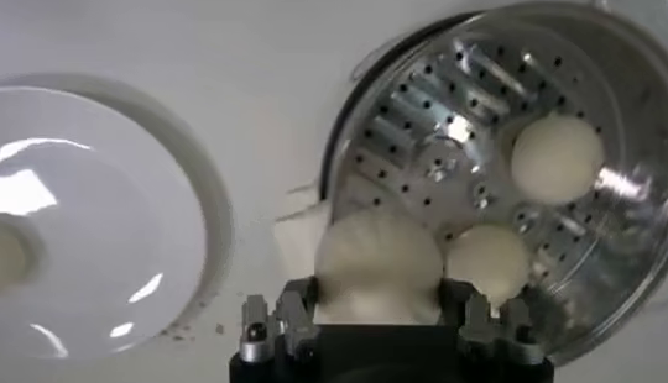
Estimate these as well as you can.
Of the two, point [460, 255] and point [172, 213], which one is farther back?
point [172, 213]
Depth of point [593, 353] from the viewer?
55.7 cm
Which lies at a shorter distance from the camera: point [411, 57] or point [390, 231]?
point [390, 231]
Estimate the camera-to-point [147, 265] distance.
49.9 cm
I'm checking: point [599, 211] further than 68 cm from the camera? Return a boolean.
false
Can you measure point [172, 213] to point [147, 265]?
7.9 cm
